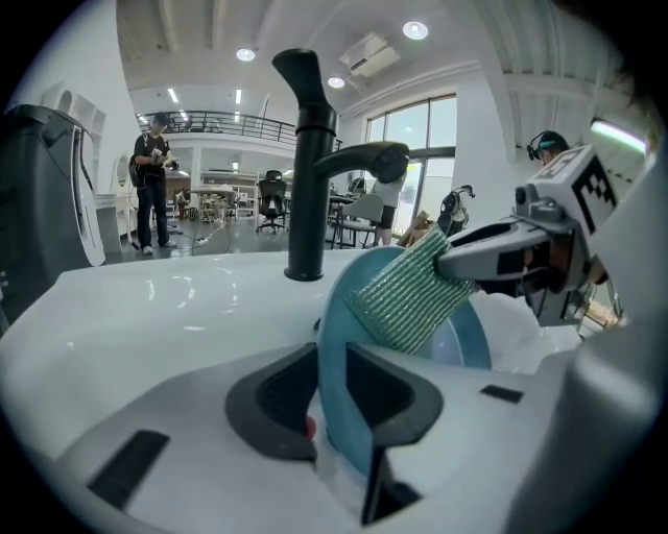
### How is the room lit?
Brightly, by ceiling lights and large windows.

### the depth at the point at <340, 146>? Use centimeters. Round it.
Roughly 534cm

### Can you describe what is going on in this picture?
A gripper holds a blue dish upright in a white sink while another gripper presses a green scrubbing pad against it, with a black faucet behind and people in a large bright room in the background.

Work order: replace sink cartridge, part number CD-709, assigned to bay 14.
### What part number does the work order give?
CD-709

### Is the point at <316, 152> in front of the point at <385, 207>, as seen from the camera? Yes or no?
Yes

